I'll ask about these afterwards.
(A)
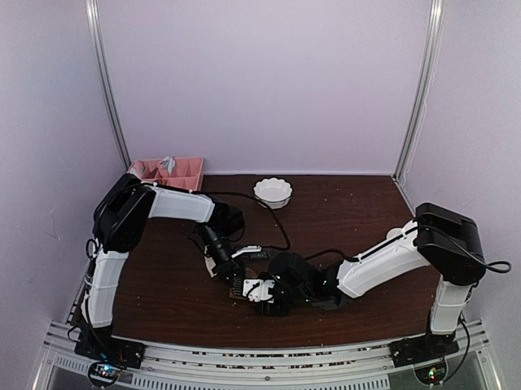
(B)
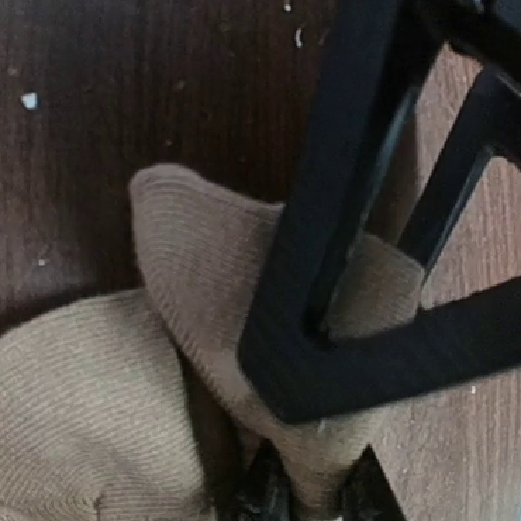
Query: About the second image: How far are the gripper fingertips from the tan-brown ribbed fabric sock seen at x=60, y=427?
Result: Approximately 2.1 in.
